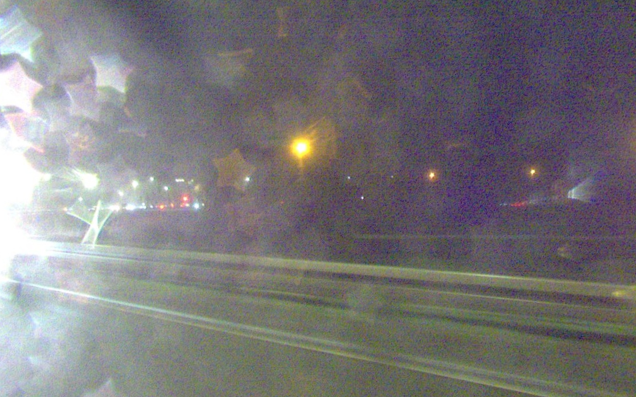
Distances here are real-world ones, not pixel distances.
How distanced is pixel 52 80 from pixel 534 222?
7.84m

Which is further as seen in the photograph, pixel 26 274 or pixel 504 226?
pixel 26 274

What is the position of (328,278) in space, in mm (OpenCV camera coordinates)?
(109, 880, 6658)

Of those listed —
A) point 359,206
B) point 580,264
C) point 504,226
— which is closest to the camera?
point 580,264

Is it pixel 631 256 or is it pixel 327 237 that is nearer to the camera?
pixel 631 256

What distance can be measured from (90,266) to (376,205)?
5535 mm

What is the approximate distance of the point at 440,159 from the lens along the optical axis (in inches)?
448

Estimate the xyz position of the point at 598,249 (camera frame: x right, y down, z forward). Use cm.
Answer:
(425, 75, 916)

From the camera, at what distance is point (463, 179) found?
997 cm

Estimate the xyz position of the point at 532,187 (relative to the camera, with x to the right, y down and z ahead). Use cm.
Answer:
(333, -16, 935)

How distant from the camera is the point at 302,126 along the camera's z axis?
38.8 ft

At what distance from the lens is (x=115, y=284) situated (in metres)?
9.56

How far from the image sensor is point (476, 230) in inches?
380

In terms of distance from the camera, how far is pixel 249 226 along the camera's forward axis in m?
13.1

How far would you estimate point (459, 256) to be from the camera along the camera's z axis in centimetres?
959

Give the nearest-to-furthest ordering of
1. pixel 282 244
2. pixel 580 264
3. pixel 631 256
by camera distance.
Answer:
1. pixel 631 256
2. pixel 580 264
3. pixel 282 244

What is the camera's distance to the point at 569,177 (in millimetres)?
8908

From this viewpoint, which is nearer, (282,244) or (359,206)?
(359,206)

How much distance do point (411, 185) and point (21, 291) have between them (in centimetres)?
738

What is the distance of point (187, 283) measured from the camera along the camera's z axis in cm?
954

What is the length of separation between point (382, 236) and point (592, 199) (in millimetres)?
3201

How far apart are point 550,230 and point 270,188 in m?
5.76

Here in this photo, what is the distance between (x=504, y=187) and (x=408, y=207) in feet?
5.77
